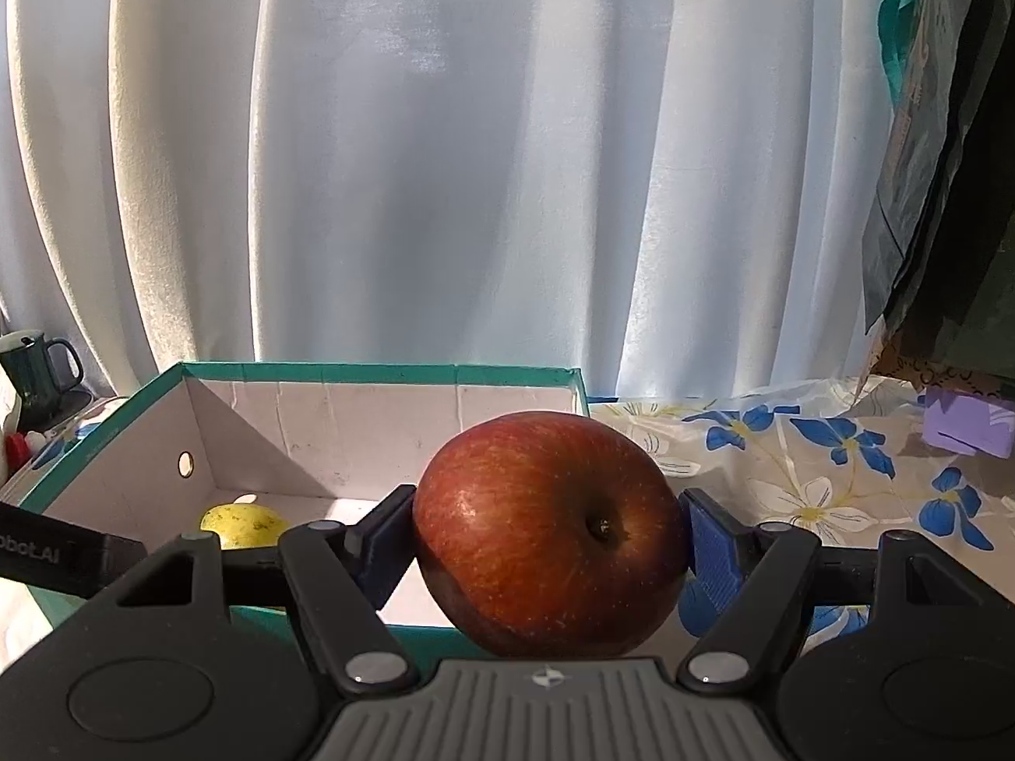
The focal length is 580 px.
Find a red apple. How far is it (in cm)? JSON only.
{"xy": [551, 529], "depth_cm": 10.5}
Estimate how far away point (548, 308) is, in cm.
51.7
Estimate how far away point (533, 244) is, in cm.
49.1
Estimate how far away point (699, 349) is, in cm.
53.1
